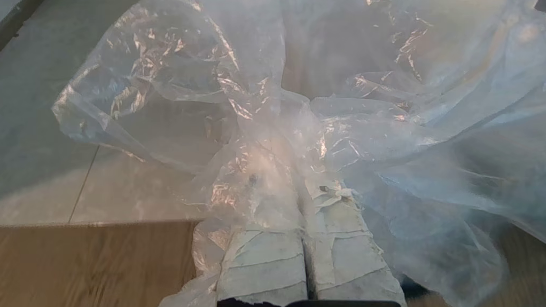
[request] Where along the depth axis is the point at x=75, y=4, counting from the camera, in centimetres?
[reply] ~165 cm.
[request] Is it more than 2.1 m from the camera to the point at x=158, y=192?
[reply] No.
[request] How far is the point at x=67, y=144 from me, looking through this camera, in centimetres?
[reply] ~102 cm.
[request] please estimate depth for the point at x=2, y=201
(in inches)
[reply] ~36 in.
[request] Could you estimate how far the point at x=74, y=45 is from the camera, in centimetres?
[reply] ~141 cm.
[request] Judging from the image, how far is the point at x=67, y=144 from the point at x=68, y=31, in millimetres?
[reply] ~747 mm.
